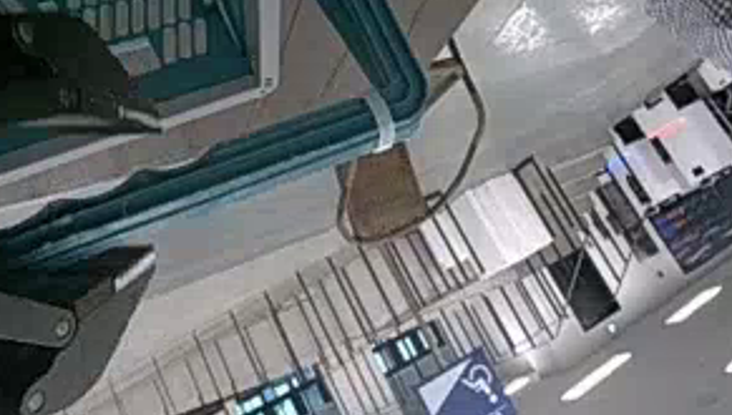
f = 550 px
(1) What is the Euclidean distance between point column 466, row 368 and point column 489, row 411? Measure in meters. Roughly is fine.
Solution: 0.33 m
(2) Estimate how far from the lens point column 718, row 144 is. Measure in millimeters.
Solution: 5636 mm
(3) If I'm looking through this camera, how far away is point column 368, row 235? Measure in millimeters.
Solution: 1892 mm
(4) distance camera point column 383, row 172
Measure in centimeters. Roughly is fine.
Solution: 190 cm
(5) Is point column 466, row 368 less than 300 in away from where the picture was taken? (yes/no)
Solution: yes
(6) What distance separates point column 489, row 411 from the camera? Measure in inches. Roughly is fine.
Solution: 151 in
